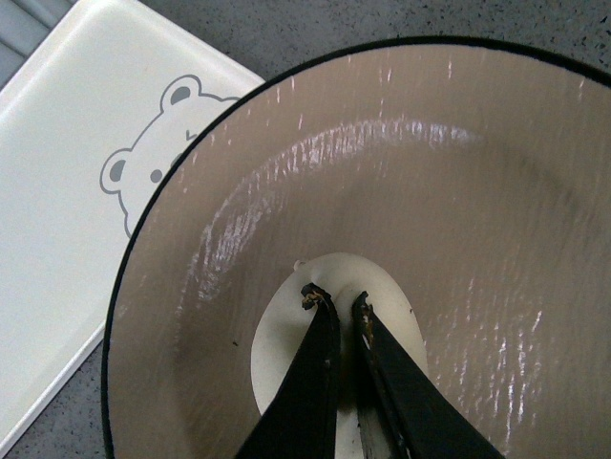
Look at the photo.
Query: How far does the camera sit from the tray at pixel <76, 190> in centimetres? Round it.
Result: 28
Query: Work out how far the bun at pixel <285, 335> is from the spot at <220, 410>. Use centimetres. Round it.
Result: 7
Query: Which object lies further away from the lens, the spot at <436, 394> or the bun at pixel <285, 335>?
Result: bun at pixel <285, 335>
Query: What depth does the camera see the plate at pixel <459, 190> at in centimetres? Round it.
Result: 15
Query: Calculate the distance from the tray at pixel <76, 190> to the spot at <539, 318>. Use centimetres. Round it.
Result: 30
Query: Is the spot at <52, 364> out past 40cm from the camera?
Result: No
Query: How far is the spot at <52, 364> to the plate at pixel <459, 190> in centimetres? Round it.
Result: 25
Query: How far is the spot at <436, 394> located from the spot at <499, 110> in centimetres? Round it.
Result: 11
